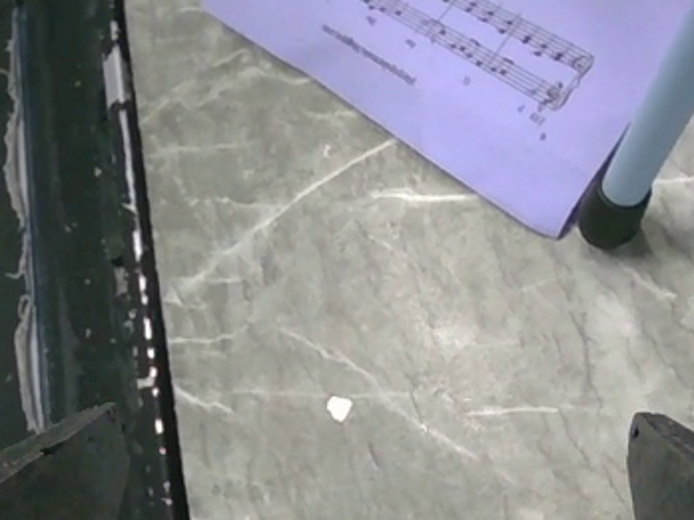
Tell me how far into the scene pixel (x=112, y=60) sits, measured from the camera. (Unit: metres) approximately 0.431 meters
Camera distance of pixel (x=603, y=42)? (Unit: metres) approximately 0.291 meters
How far back from the lens is pixel (x=409, y=160)? (Unit: metres) approximately 0.327 meters
which of pixel (x=172, y=92) and pixel (x=451, y=174) does the camera see from farther away pixel (x=172, y=92)
Compute the depth of pixel (x=246, y=48) in camera coordinates. (Unit: metres) approximately 0.389 meters
How far does pixel (x=246, y=48) sit from pixel (x=479, y=196)? (Unit: metres) approximately 0.140 meters
